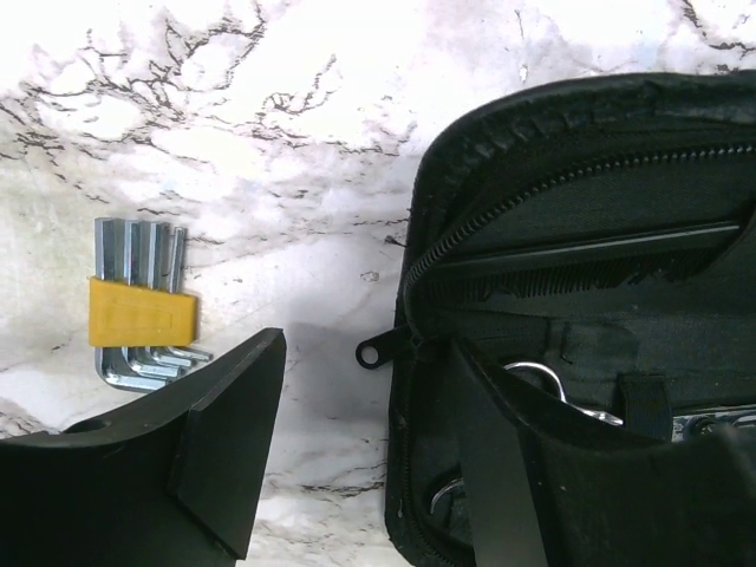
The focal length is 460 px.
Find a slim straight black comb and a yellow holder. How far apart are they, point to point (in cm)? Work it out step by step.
Slim straight black comb: pixel (673, 254), depth: about 13.2 cm
Yellow holder: pixel (130, 315), depth: about 15.2 cm
Offset in the image plane: about 16.9 cm
Depth offset = 15.2 - 13.2 = 2.0 cm
Distance = sqrt(offset in the image plane^2 + depth offset^2) = sqrt(16.9^2 + 2.0^2) = 17.0 cm
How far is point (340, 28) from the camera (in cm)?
14.1
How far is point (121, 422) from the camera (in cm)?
7.5
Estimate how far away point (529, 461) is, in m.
0.066
